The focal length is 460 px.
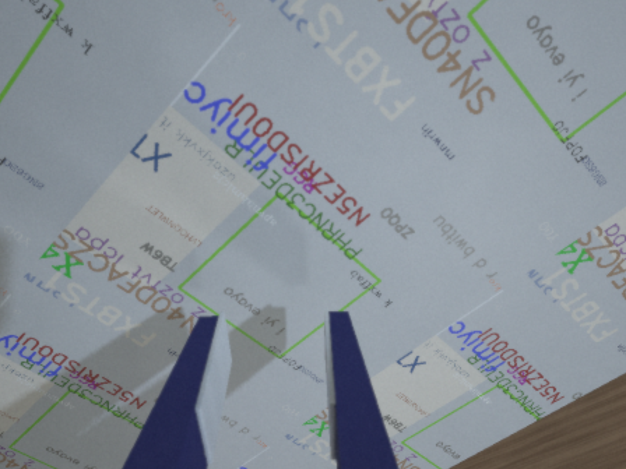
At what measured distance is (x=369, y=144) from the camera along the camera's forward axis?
0.108 metres

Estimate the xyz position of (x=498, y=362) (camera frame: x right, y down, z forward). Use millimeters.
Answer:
(59, 40, 146)

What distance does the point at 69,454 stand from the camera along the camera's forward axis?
166 millimetres

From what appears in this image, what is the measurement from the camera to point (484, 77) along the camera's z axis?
10.1cm

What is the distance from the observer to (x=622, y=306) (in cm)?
13.5

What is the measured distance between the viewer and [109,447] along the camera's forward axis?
16.4 cm

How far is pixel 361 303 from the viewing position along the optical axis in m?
0.133

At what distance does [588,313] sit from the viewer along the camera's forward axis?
13.6 centimetres

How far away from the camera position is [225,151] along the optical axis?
0.356 feet

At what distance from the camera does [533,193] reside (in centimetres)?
11.6

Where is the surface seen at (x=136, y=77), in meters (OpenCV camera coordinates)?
(-0.039, -0.034, 0.100)

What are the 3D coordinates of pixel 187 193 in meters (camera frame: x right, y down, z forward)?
(-0.031, -0.010, 0.114)
